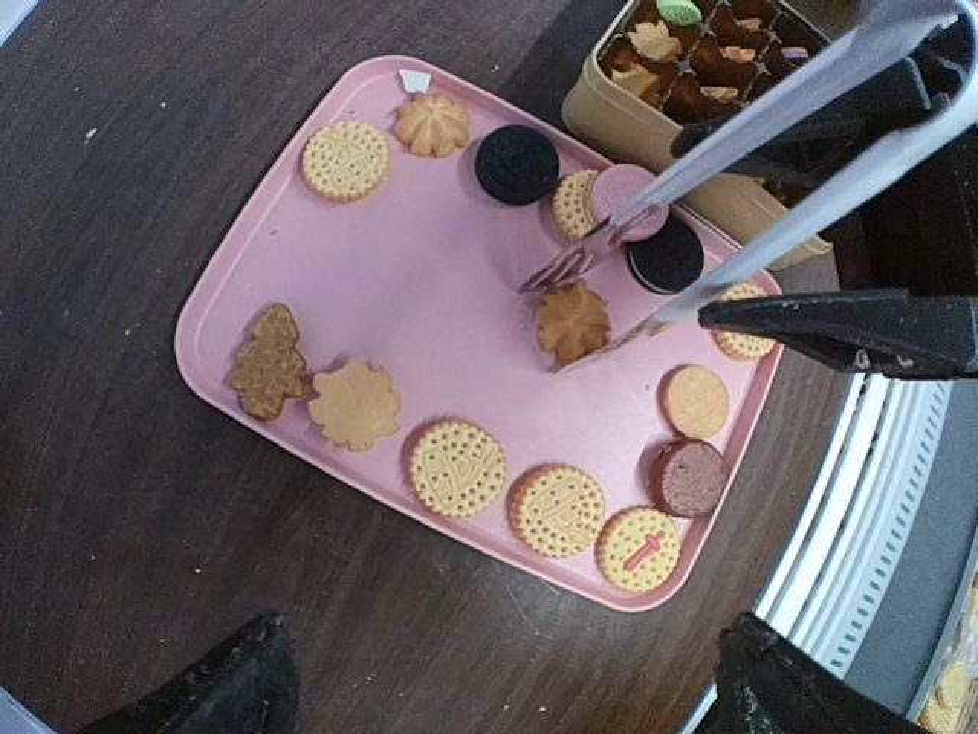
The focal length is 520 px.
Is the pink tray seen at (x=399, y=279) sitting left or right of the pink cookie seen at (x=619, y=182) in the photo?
Left.
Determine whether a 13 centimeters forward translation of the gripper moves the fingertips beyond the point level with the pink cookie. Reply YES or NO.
NO.
